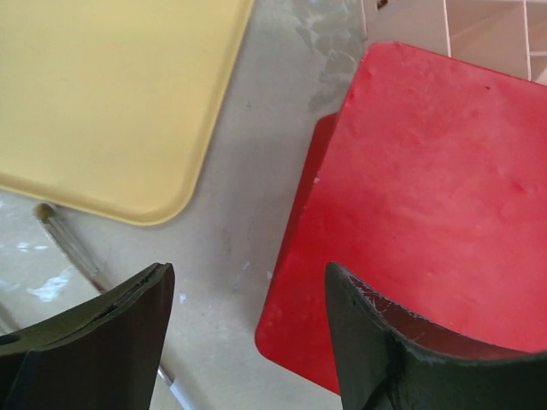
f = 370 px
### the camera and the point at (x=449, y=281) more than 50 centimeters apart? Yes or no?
no

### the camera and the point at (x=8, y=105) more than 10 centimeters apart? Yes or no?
yes

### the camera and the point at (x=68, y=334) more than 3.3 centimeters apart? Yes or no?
yes

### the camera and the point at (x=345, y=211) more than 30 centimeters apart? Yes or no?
no

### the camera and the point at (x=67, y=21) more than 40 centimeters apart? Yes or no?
no

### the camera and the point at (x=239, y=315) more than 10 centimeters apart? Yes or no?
yes

